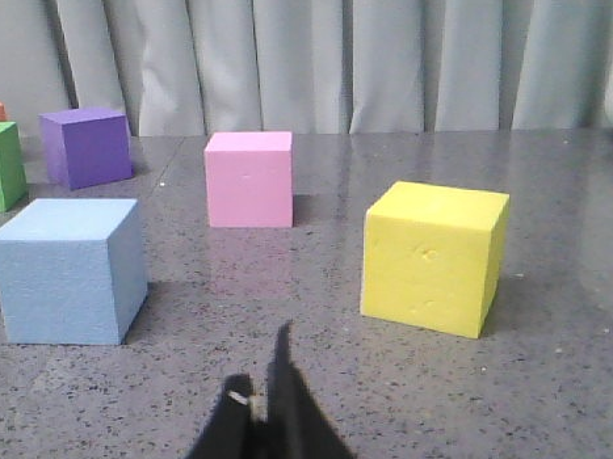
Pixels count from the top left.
lateral correction for the yellow cube @ [436, 255] = right
fingertips to the yellow cube @ [436, 255] along approach axis (mm) = 200
